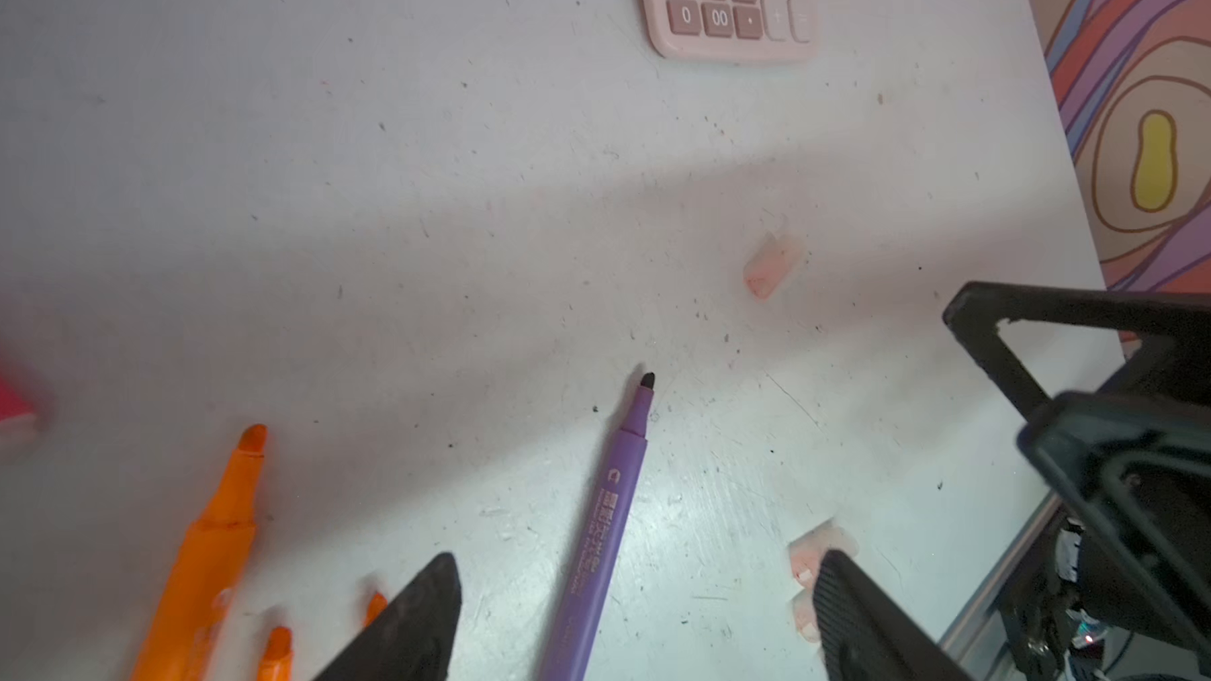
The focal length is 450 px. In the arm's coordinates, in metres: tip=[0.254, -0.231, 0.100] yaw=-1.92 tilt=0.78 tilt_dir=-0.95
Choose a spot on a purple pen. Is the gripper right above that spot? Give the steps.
Purple pen: pixel (569, 645)
Where the gripper would land: (519, 503)
Offset right in the image ≈ 0.017 m
Offset up in the image ≈ -0.046 m
Image right, in the arm's axes = (cos(yaw), sin(yaw)) = (cos(-1.92), sin(-1.92)) = (-0.342, -0.940)
Image up, in the arm's axes = (-sin(yaw), cos(yaw)) = (0.940, -0.342)
Move = offset right · image right + offset up · image up = 0.017 · (-0.342, -0.940) + (-0.046) · (0.940, -0.342) = (-0.049, 0.000) m
Goal = tip + move = (0.254, -0.231) + (-0.049, 0.000) = (0.205, -0.231) m
Length of the move = √((-0.049)² + 0.000²) = 0.049 m
Lined up (within 0.02 m)? 0.049 ≥ 0.02, so no
